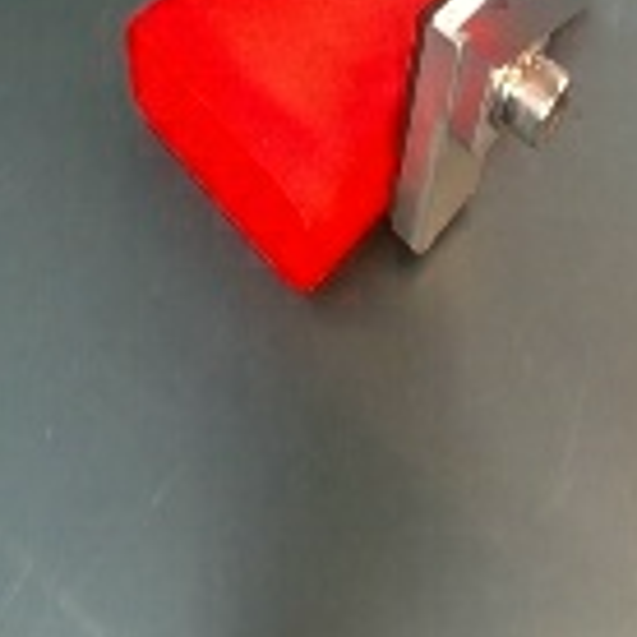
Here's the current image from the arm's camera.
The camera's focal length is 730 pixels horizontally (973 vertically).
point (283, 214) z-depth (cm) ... 13.0
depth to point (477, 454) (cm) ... 12.5
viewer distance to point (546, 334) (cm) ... 13.5
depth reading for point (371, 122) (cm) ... 13.6
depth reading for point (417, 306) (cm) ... 13.5
